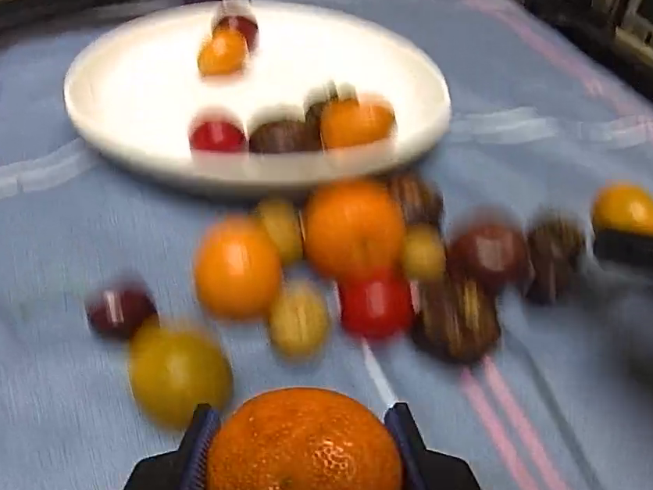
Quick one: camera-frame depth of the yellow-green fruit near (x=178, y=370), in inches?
Maybe 5.9in.
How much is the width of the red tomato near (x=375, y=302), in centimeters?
Around 2.9cm across.
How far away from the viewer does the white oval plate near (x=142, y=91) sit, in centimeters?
Depth: 30.5cm.
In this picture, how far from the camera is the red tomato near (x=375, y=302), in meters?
It's about 0.190m away.
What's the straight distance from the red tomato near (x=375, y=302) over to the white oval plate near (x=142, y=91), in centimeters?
approx 23.5cm
